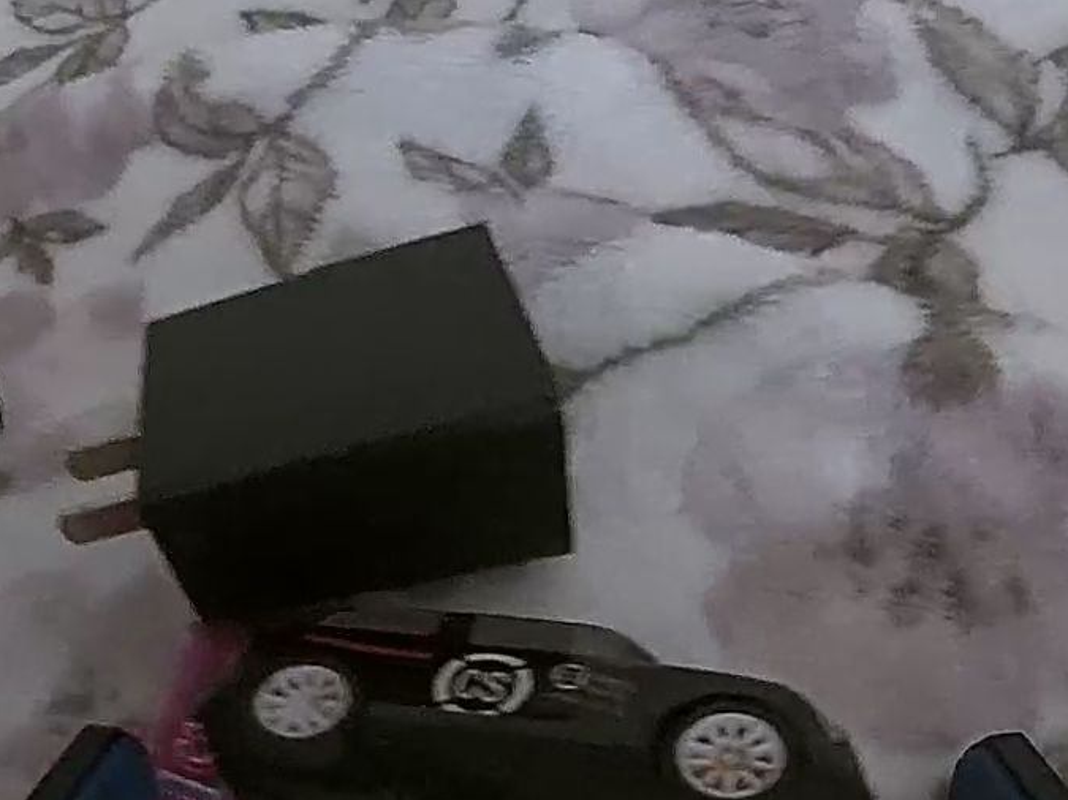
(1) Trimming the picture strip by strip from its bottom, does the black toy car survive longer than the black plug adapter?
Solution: no
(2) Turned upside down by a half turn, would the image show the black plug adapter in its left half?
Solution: no
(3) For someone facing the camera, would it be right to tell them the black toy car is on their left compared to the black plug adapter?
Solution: yes
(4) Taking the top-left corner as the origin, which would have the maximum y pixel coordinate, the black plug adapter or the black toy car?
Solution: the black toy car
